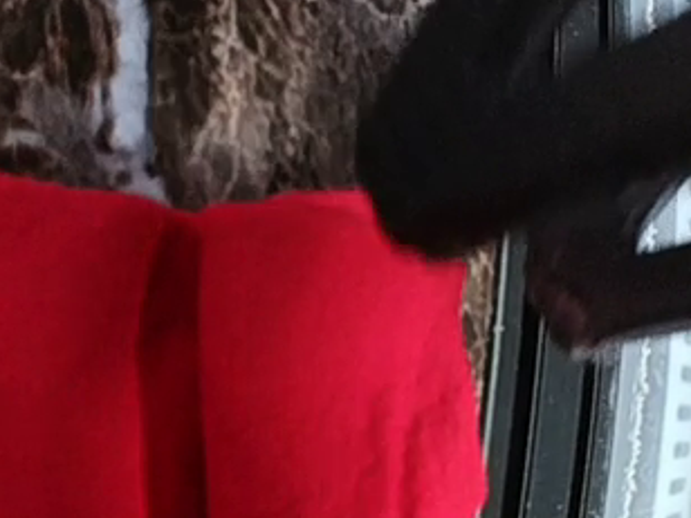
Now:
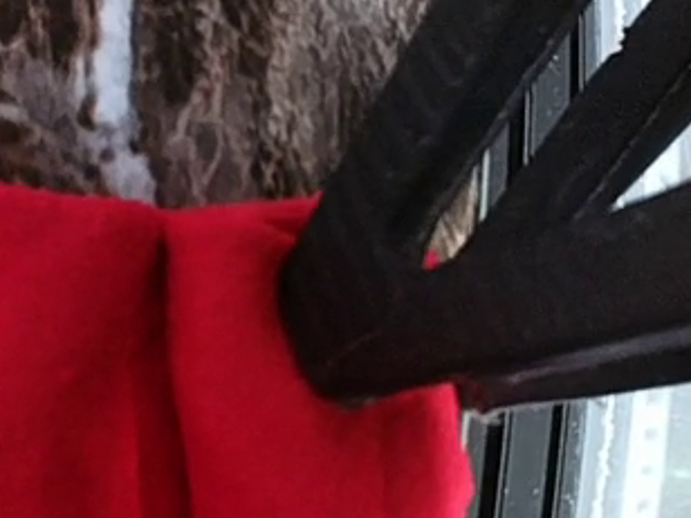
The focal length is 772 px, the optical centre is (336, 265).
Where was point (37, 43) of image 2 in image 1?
[54, 72]
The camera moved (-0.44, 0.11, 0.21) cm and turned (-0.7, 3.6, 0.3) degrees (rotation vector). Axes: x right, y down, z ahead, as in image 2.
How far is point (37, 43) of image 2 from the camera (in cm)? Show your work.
Match in image 1: (54, 72)
Lens distortion: too large to triangulate
Estimated depth ≈ 7.1 cm
